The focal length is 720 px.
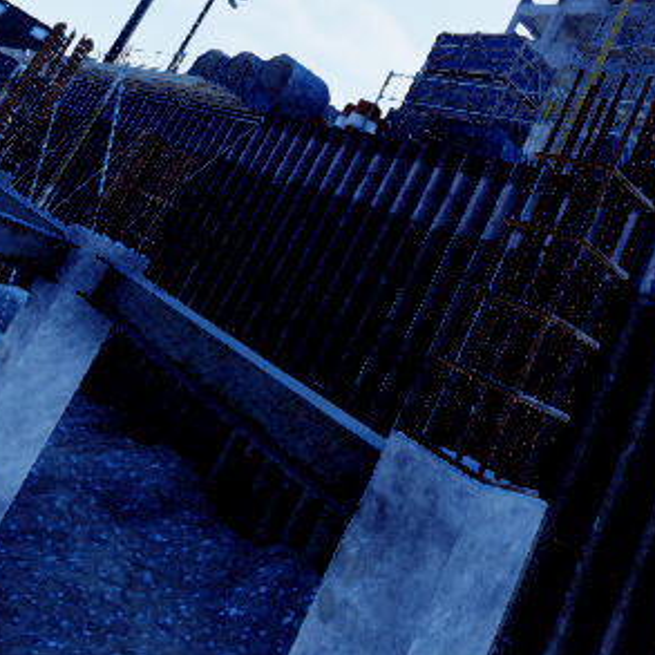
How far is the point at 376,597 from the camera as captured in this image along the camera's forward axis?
3545 millimetres

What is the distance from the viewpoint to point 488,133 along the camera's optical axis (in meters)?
11.3

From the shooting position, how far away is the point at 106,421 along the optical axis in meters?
14.4

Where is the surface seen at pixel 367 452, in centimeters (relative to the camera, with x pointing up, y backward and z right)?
(-66, -422, 25)

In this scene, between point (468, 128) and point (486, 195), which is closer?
point (486, 195)

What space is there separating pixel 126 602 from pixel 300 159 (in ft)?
24.5

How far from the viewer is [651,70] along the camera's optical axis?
35.6m

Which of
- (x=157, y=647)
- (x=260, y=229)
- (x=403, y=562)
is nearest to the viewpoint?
(x=403, y=562)

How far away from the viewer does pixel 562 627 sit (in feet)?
24.2

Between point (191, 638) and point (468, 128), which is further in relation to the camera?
point (468, 128)

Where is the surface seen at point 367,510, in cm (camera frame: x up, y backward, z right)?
(-85, -373, 23)

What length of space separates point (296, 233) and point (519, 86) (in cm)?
471

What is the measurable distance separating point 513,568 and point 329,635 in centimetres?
89

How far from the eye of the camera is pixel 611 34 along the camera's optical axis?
116 ft

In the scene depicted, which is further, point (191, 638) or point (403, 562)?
point (191, 638)

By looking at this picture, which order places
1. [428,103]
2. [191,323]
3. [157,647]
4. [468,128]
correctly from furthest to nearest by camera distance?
1. [428,103]
2. [468,128]
3. [157,647]
4. [191,323]

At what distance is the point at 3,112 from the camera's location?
1113 cm

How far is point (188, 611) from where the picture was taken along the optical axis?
934 centimetres

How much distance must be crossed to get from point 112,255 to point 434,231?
15.3ft

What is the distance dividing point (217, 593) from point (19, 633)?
222 cm

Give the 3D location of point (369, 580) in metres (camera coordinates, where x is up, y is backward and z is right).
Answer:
(-1.11, -3.60, 0.23)

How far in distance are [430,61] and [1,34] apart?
46.2 metres

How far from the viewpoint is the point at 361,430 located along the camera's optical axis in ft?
14.2
